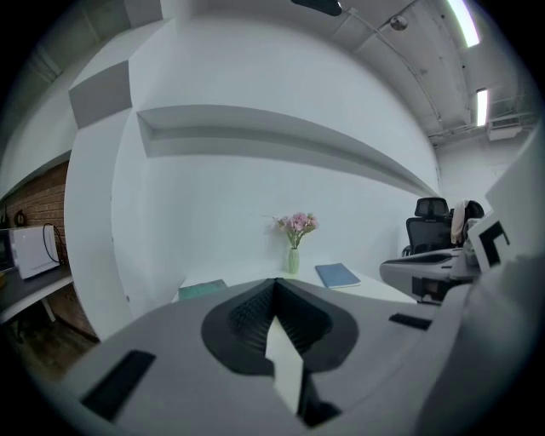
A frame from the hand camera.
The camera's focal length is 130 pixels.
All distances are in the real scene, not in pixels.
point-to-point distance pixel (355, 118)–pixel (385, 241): 103.4 cm.
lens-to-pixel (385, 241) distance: 94.0 cm.
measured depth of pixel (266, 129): 54.1 cm.
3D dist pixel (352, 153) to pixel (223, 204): 89.9 cm.
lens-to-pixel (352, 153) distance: 76.1 cm.
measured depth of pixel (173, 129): 42.8 cm.
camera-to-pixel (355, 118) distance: 58.0 cm.
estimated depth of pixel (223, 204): 53.6 cm.
